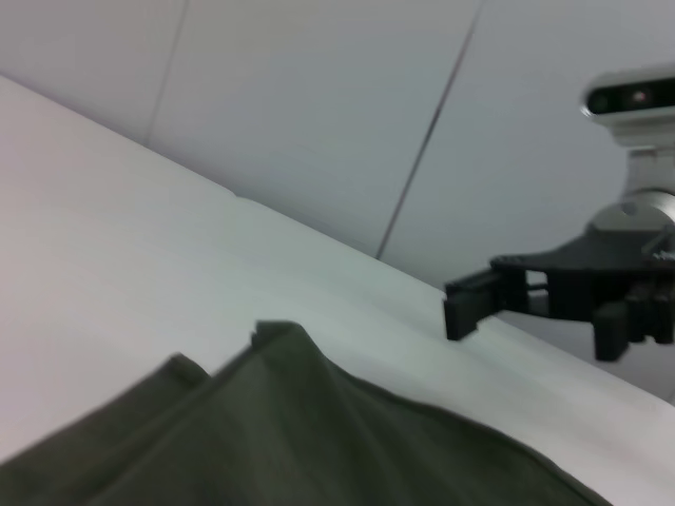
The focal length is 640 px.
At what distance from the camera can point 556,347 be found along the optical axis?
79.7 cm

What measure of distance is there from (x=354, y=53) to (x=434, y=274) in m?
0.308

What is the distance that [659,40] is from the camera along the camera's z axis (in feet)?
2.378

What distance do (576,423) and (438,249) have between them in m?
0.332

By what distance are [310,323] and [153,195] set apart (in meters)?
0.283

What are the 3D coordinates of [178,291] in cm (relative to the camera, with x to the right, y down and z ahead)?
(-11.5, 2.6, 48.9)

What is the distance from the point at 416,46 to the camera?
0.816 m

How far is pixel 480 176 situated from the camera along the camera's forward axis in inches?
31.97

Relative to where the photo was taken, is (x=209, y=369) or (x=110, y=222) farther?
(x=110, y=222)

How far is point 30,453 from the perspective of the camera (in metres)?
0.264

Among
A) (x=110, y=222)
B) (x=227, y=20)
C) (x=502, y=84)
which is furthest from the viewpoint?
(x=227, y=20)

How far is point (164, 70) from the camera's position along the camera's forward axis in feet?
3.077

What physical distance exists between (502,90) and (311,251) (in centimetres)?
30.8

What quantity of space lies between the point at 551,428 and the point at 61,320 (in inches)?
14.87

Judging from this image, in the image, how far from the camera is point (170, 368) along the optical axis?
36.4 cm

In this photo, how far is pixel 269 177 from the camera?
2.980 ft

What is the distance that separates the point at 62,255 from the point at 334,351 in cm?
21.3

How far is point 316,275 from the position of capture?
0.660 m

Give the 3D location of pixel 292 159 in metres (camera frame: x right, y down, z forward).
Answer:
(-0.053, -0.136, 0.893)

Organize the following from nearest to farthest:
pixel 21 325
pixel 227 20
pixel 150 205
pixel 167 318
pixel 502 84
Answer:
pixel 21 325, pixel 167 318, pixel 150 205, pixel 502 84, pixel 227 20

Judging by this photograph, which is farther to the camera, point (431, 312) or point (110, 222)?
point (431, 312)

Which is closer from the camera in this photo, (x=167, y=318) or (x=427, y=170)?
(x=167, y=318)

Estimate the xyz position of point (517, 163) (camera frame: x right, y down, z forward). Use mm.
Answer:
(230, -115, 795)
